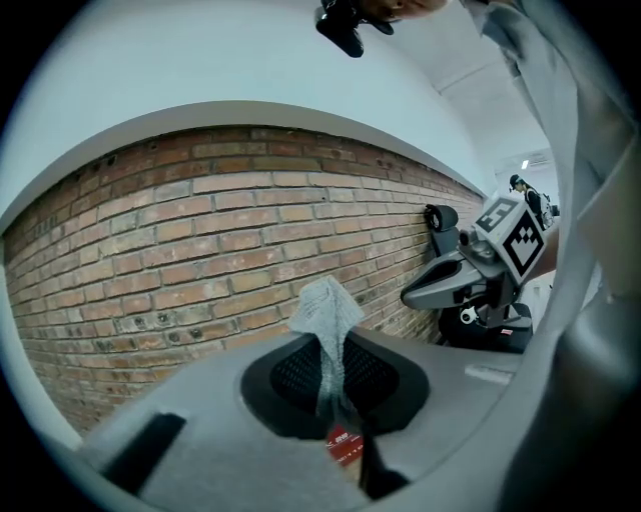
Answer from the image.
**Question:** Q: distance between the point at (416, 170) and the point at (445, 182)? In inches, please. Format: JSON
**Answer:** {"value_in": 20.7}

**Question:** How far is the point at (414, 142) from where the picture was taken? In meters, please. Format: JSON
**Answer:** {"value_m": 0.574}

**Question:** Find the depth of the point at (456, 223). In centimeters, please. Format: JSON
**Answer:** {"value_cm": 81.0}

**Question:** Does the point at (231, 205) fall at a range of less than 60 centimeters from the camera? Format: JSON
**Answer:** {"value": true}

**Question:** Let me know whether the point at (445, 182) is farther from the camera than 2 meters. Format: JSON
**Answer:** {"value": false}

